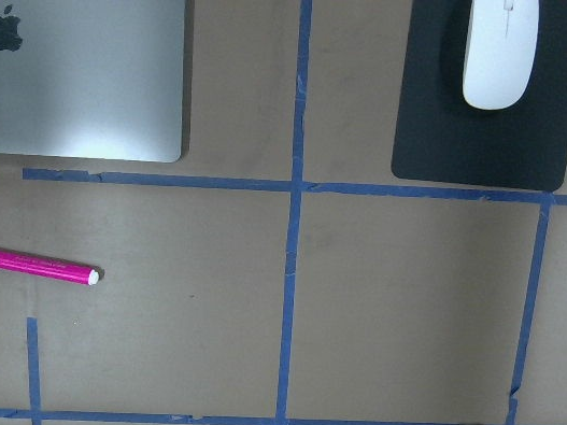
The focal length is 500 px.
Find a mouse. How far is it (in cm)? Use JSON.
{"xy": [500, 54], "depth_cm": 42.1}
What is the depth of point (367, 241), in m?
0.474
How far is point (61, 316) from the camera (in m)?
0.481
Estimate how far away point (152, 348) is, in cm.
49.0
